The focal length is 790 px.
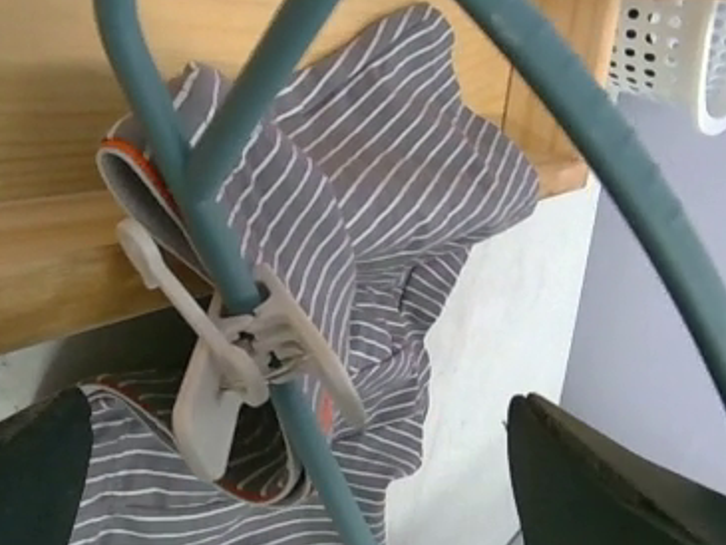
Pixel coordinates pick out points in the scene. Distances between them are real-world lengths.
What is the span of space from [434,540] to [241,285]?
41.9cm

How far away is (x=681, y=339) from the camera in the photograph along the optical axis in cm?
72.9

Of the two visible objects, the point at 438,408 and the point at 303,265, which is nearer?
the point at 303,265

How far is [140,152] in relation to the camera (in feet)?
0.44

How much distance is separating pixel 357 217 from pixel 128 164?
0.09m

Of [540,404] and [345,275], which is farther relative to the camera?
[345,275]

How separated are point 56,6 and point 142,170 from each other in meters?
0.07

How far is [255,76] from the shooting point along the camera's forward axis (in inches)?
4.51

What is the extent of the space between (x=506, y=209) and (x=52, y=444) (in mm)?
210

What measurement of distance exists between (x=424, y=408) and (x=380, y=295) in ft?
0.24

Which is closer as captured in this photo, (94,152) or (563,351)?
(94,152)

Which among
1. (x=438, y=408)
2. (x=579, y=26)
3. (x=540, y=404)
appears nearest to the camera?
(x=540, y=404)

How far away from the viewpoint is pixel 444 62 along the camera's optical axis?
31.6cm

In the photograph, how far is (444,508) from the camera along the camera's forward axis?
0.52 metres

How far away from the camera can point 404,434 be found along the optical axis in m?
0.36

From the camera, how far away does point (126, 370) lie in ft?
0.74

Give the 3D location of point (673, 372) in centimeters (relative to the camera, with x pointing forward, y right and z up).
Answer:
(73.8, 29.0, -9.5)

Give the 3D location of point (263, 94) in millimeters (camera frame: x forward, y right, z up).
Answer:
(117, -15, 26)

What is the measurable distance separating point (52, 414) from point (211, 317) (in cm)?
3.2

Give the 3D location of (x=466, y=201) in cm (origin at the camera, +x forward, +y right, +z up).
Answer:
(27.2, 3.5, 2.4)

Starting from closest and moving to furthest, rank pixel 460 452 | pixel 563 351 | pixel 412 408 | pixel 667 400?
pixel 412 408, pixel 460 452, pixel 563 351, pixel 667 400

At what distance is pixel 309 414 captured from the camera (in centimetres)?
15.7

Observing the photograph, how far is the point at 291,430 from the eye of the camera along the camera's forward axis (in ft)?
0.52
